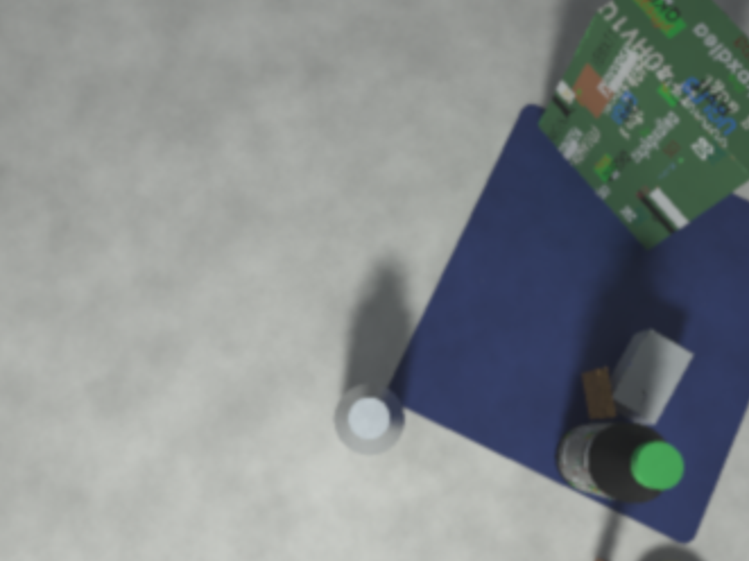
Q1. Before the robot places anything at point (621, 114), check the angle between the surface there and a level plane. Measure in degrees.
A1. 90 degrees

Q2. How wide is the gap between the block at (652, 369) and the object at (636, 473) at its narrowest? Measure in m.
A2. 0.02 metres

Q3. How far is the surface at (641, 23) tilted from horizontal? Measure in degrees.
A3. 0 degrees

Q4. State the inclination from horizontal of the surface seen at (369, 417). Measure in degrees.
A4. 0 degrees

